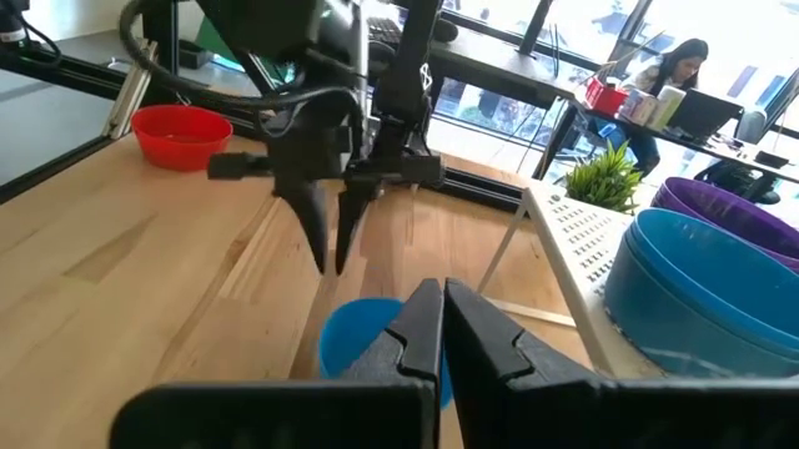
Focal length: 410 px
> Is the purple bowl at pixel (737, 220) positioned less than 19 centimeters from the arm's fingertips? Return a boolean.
false
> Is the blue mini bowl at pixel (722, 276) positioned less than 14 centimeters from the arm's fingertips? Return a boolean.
false
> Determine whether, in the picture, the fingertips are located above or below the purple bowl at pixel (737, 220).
below
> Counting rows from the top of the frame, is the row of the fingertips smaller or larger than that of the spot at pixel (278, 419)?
smaller
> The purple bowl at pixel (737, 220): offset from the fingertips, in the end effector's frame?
27.9 centimeters to the right / 6.2 centimeters down / 23.7 centimeters forward
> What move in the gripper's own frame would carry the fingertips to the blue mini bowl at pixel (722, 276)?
20.9 centimeters to the right / 7.4 centimeters down / 15.4 centimeters forward
